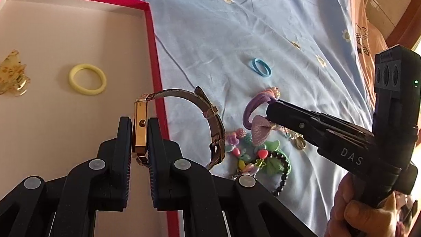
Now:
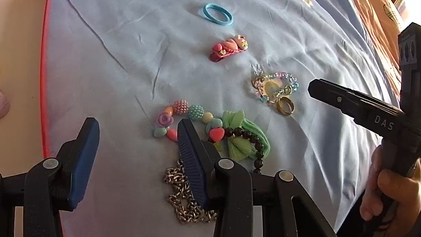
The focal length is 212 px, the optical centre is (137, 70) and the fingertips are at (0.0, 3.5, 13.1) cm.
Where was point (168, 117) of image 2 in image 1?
[235, 138]
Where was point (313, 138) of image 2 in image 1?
[316, 168]
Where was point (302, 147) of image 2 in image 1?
[309, 173]
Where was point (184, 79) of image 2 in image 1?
[240, 114]
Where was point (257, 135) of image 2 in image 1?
[285, 158]
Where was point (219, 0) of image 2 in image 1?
[263, 56]
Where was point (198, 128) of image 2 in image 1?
[248, 149]
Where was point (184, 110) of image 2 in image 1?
[243, 135]
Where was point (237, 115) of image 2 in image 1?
[274, 143]
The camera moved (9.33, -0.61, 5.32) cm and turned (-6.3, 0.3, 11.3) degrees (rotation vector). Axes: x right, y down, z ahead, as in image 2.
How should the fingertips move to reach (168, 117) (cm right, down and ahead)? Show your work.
Same point in image 1: (235, 138)
Lens distortion: too large to triangulate
Depth by eye ≈ 16.1 cm
Right of the camera = (x - centre x) * depth / focal length = (168 - 137) * 16.1 / 212 = 2.4 cm
Down from the camera = (y - centre y) * depth / focal length = (117 - 70) * 16.1 / 212 = 3.6 cm
Offset = (right, down, depth) - fingertips = (2.4, 3.6, 16.1) - (0.0, 3.5, 13.1) = (2.4, 0.1, 3.0) cm
Would the fingertips close on that exact spot? no
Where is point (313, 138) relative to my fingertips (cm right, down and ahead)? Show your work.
Same point in image 1: (316, 168)
Lens distortion: too large to triangulate
Depth by eye ≈ 15.8 cm
Right of the camera ≈ 18.8 cm
Down from the camera ≈ 7.3 cm
Offset = (right, down, depth) - fingertips = (18.8, 7.3, 15.8) - (0.0, 3.5, 13.1) = (18.8, 3.8, 2.7) cm
Would the fingertips close on that exact spot? no
